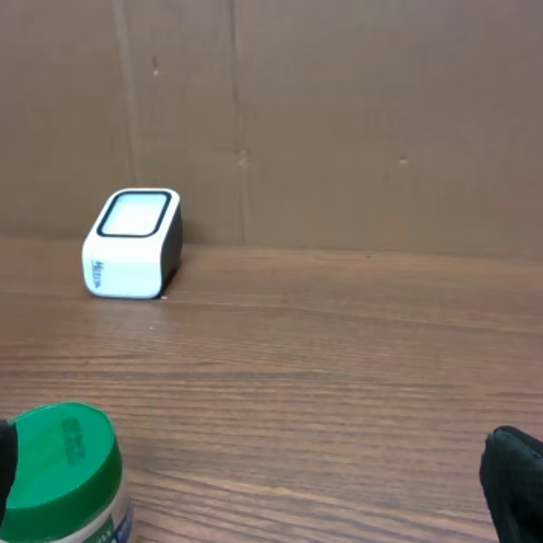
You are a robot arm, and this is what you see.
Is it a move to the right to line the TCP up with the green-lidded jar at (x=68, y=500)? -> no
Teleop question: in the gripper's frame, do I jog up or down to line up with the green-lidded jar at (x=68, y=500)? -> down
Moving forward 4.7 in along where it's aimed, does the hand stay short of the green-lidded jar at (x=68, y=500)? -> no
